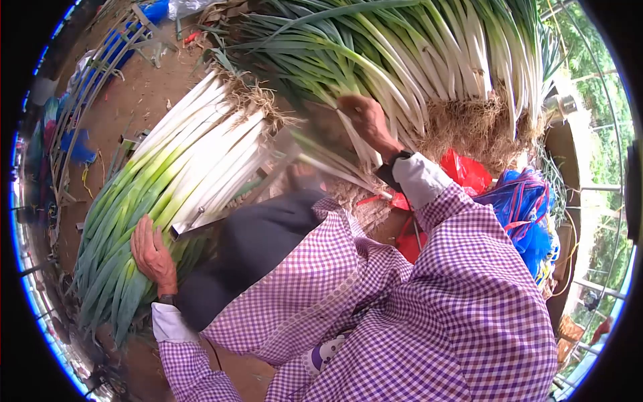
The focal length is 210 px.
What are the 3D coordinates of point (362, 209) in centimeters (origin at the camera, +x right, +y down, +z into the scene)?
(13.2, 5.9, 77.8)

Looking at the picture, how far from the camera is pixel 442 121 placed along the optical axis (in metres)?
0.515

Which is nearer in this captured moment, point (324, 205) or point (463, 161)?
point (324, 205)

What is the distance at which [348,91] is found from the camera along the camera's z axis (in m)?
0.589

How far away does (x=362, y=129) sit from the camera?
37.7 cm

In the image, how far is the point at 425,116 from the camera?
0.516 m

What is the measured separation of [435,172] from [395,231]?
52.6 cm

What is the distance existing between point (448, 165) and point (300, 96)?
2.034ft

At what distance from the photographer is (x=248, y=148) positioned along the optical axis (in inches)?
15.40

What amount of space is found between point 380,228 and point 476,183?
445mm

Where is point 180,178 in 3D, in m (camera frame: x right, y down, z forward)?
(-0.308, -0.033, 0.349)

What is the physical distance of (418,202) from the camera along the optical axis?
0.354 metres

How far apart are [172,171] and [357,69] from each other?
0.620m

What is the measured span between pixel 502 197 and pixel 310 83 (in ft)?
2.641

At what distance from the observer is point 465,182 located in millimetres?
677

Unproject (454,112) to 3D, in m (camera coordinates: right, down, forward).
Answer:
(0.354, -0.227, 0.464)

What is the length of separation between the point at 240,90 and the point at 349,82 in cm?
32.4

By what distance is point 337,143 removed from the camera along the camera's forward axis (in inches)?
29.09

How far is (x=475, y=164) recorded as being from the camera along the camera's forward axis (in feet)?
2.238

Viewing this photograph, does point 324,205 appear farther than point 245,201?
No
